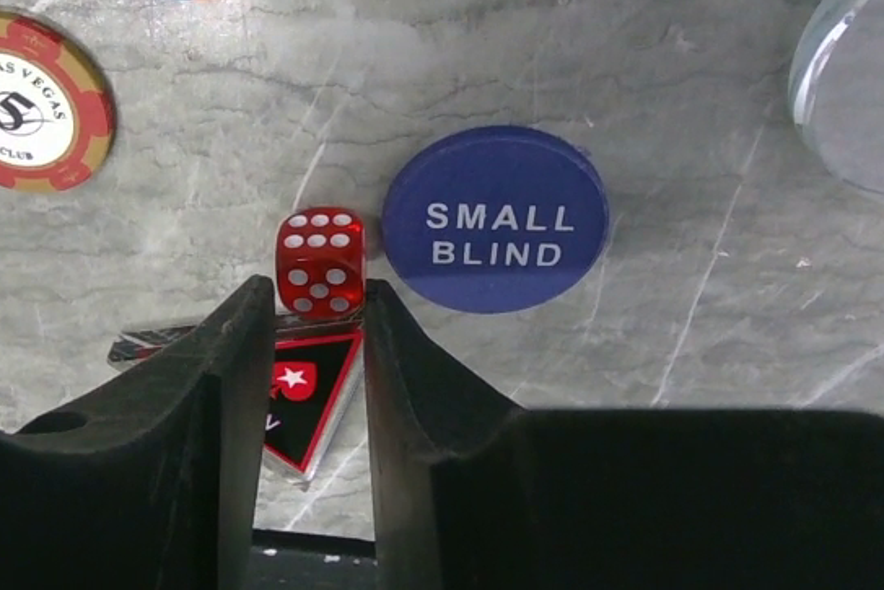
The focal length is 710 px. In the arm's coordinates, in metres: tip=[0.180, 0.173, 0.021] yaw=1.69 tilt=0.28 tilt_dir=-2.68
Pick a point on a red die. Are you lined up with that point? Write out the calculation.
Red die: pixel (318, 263)
Where the gripper would land: (316, 290)
Gap right in the picture: about 0.001 m
Gap up in the picture: about 0.007 m
Picture right, in the arm's axes = (cos(yaw), sin(yaw)) = (cos(1.69), sin(1.69)) = (-0.119, 0.993)
Picture up, in the arm's axes = (-sin(yaw), cos(yaw)) = (-0.993, -0.119)
Move = gap right * picture right + gap up * picture up = 0.001 * (-0.119, 0.993) + 0.007 * (-0.993, -0.119) = (-0.007, 0.000) m
Target = tip + move = (0.180, 0.173) + (-0.007, 0.000) = (0.173, 0.173) m
Distance to move = sqrt((-0.007)^2 + 0.000^2) = 0.007 m
Lined up (within 0.02 m)? 0.007 < 0.02, so yes
